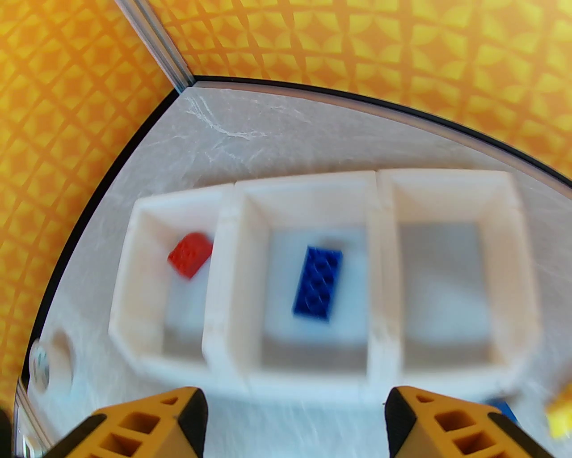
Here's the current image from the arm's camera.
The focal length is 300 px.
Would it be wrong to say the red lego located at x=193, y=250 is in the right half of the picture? yes
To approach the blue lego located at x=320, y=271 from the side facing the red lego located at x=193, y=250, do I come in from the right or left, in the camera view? left
